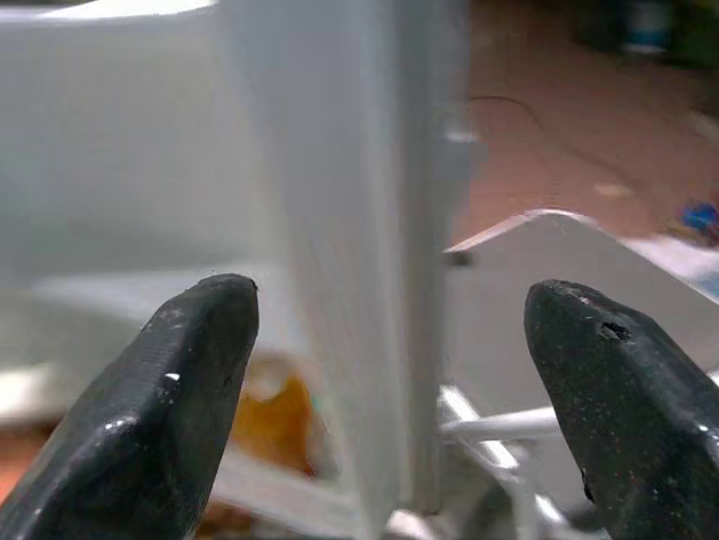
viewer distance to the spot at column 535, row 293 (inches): 4.1
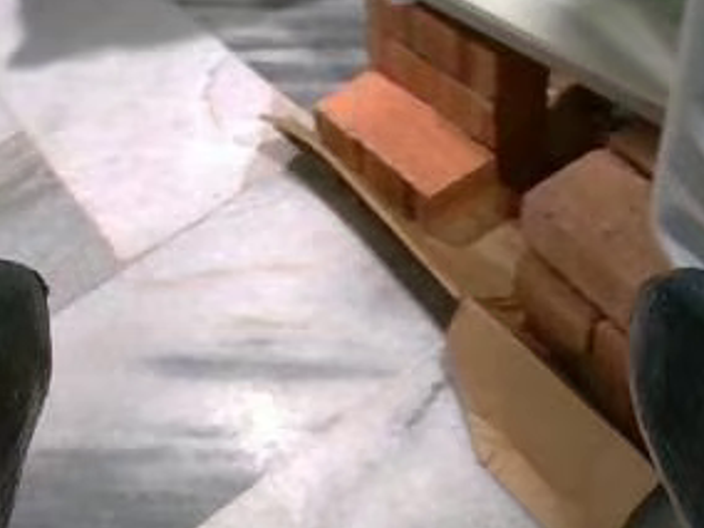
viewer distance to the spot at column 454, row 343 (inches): 37.6
